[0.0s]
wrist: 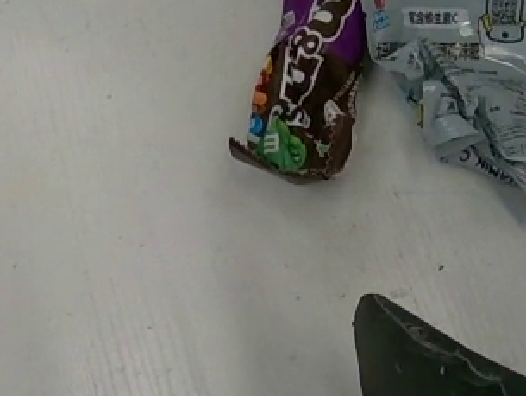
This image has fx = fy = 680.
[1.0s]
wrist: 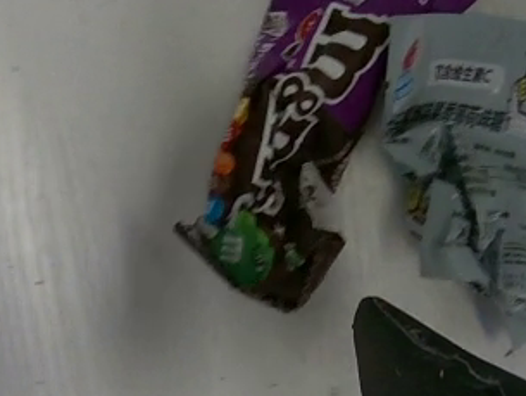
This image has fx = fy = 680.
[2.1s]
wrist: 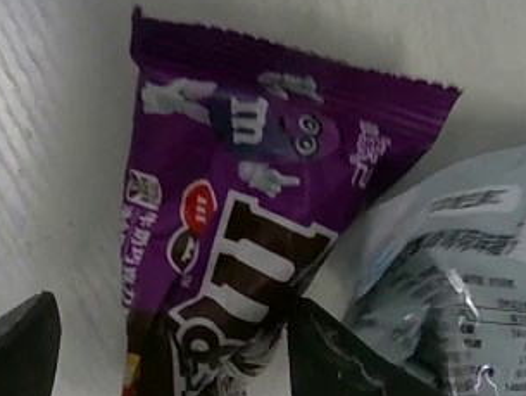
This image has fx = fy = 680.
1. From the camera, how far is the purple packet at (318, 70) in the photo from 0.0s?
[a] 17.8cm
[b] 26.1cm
[b] 26.1cm
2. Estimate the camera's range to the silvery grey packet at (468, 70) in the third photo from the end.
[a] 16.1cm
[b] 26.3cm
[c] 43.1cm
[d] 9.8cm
[b] 26.3cm
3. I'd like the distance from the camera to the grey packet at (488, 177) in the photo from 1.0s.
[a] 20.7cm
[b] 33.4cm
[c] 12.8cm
[a] 20.7cm
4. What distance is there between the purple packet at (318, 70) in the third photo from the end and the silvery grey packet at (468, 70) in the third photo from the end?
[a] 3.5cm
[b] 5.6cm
[b] 5.6cm
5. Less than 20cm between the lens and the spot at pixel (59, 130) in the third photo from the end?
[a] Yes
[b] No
[b] No
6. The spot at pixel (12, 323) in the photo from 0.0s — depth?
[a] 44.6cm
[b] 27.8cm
[b] 27.8cm
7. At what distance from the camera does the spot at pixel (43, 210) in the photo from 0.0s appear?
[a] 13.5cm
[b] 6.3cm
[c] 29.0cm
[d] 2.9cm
[c] 29.0cm
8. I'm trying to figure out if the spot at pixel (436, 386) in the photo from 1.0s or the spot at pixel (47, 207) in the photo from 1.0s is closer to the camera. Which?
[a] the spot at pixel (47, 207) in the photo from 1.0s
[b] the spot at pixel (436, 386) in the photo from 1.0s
[b] the spot at pixel (436, 386) in the photo from 1.0s
